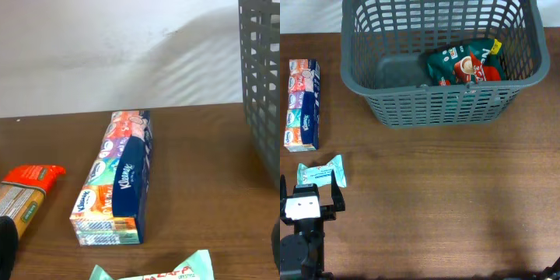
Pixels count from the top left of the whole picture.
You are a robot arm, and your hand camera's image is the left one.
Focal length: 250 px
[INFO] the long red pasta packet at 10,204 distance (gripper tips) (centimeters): 29.7
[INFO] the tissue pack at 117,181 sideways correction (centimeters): left: 3.9
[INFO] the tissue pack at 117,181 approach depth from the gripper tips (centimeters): 18.0
